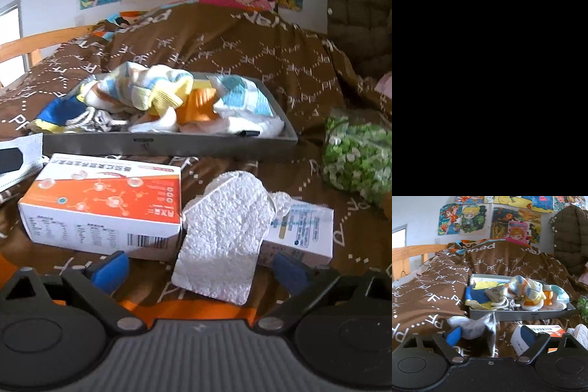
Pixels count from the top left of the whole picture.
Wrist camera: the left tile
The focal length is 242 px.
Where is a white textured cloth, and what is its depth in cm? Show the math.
Location: (223, 235)
Edge pixels: (181, 214), (259, 251)
Size in the image = sqrt((259 - 181)^2 + (251 - 214)^2) = 86 px
True size ≈ 6.0 cm
Distance = focal length * true size / size in the image = 242 * 6.0 / 86 = 16.9 cm
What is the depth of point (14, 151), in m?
0.185
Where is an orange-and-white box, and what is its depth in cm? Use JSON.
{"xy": [103, 203], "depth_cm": 16.1}
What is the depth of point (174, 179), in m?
0.201
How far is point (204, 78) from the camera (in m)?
0.439
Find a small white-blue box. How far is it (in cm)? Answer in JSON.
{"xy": [301, 229], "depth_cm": 17.1}
